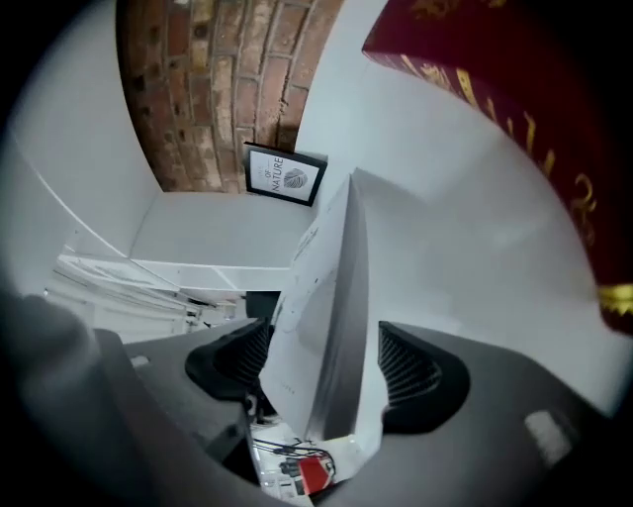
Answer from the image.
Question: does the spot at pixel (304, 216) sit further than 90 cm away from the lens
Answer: No

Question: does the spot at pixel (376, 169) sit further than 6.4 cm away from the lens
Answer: Yes

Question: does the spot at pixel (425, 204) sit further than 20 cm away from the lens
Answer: No

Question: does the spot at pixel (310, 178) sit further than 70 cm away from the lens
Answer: No

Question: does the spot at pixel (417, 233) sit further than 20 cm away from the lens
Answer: No

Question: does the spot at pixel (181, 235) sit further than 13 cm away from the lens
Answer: Yes

